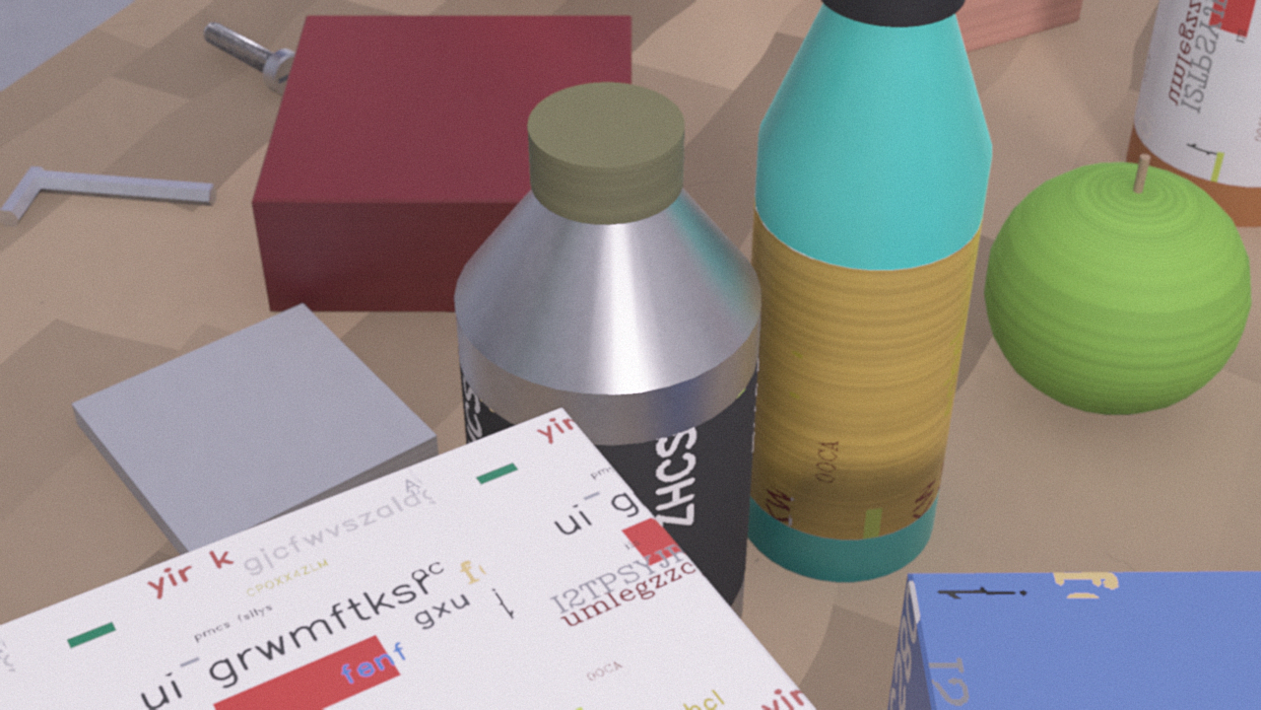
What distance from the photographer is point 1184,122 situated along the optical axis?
0.523 metres

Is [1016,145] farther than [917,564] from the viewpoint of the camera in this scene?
Yes

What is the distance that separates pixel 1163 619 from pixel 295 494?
21.3cm

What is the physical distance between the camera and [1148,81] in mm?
536

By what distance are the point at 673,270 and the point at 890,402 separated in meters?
0.075

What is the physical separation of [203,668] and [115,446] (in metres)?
0.263

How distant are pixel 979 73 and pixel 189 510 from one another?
319 mm

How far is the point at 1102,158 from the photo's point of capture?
1.851 feet

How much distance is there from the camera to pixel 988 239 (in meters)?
0.530

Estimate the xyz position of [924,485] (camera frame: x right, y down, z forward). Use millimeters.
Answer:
(69, 31, 411)

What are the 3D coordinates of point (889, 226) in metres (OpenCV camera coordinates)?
(0.053, -0.026, 0.354)

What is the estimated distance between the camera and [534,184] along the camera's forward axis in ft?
1.097

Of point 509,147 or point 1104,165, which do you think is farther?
point 509,147

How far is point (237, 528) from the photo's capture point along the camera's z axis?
0.427 m

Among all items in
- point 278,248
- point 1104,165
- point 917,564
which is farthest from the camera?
point 278,248

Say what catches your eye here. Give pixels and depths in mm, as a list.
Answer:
- hex key [101, 188]: 544 mm
- tile [251, 429]: 454 mm

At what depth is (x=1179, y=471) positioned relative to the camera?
1.484ft

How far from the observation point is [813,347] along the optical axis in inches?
14.92
